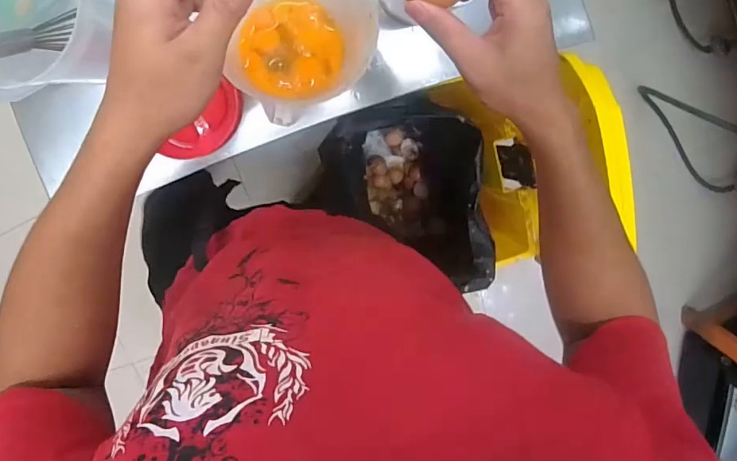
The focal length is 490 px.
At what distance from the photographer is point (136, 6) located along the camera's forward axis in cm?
21.8

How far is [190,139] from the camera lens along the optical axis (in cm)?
57.9

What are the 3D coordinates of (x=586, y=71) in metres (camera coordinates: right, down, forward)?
(0.310, -0.218, 0.608)

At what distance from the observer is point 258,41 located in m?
0.497

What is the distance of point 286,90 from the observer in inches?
20.03

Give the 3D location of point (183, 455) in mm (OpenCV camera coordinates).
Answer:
(-82, 105, 199)

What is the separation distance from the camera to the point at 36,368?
0.909ft

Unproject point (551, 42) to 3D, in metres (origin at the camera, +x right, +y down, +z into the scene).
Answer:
(0.128, -0.125, 0.300)

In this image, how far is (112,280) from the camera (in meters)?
0.320

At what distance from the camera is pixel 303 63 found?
512 millimetres

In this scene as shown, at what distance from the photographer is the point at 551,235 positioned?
41.5 cm

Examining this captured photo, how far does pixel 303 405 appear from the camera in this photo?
0.766ft
